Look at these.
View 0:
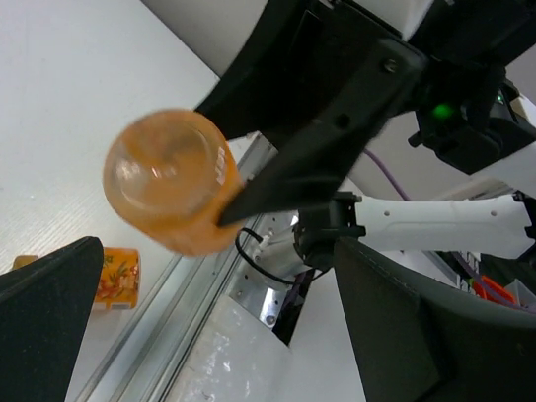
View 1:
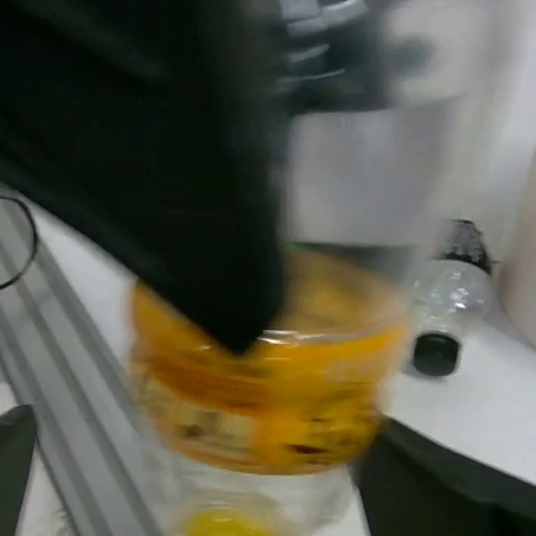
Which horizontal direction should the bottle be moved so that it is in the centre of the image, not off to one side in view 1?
Left
